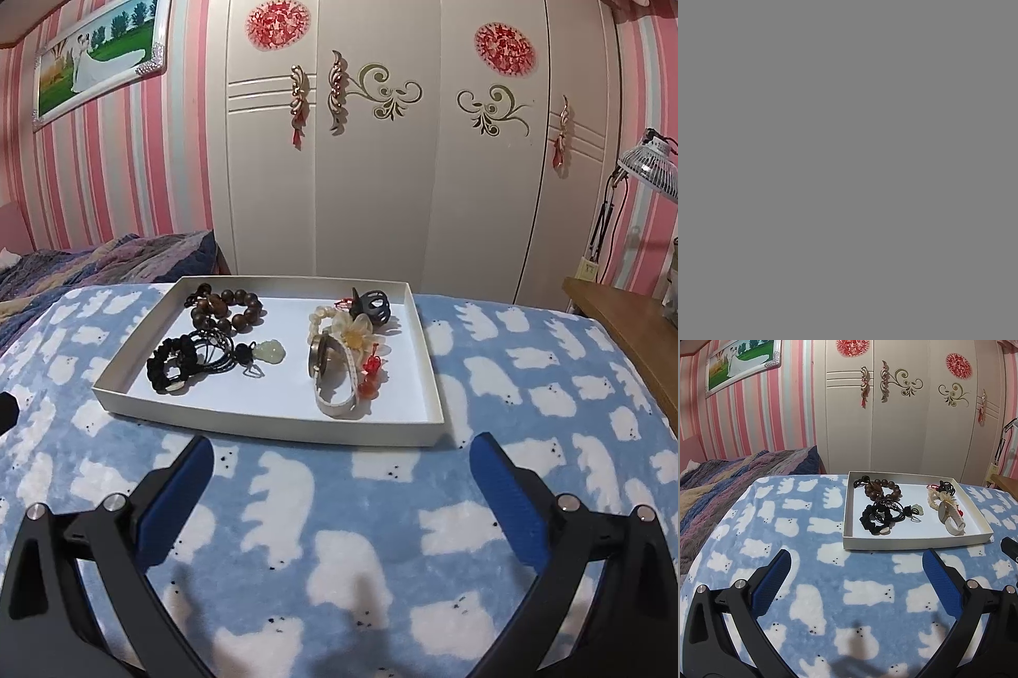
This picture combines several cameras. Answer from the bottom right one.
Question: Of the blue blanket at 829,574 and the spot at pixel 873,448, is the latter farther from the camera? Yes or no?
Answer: Yes

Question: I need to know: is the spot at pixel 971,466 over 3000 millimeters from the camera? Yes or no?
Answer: No

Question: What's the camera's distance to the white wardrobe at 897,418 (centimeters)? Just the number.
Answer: 93.2

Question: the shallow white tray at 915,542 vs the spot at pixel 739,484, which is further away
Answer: spot at pixel 739,484

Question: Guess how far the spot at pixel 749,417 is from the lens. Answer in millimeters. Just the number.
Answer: 1459

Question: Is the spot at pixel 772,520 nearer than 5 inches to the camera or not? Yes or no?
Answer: No

